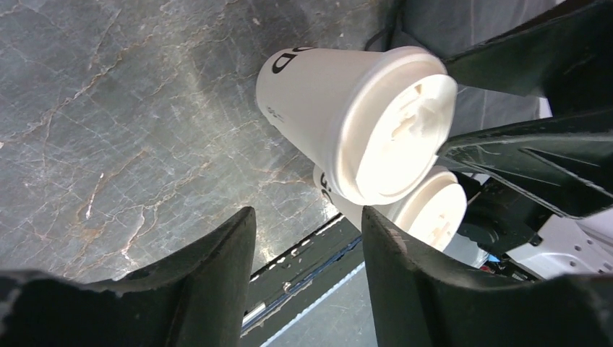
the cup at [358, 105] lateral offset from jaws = 0.024 m right
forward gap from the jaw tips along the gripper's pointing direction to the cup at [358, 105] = 0.036 m
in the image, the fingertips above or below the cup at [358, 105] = below
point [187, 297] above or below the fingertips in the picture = below
